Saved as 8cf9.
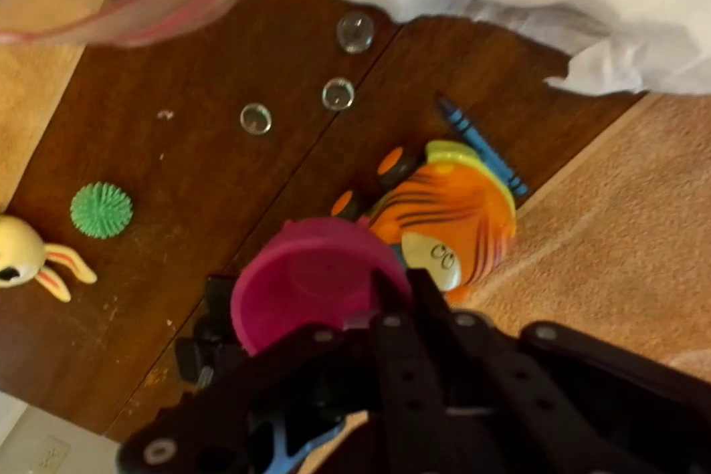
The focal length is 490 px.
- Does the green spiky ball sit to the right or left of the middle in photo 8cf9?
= left
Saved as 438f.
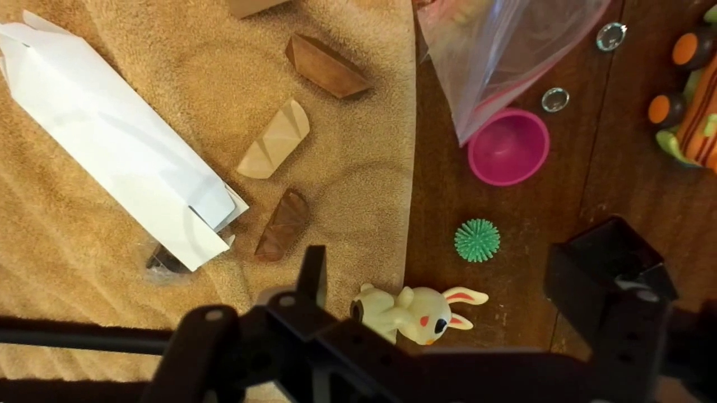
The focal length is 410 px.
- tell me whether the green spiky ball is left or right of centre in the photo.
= right
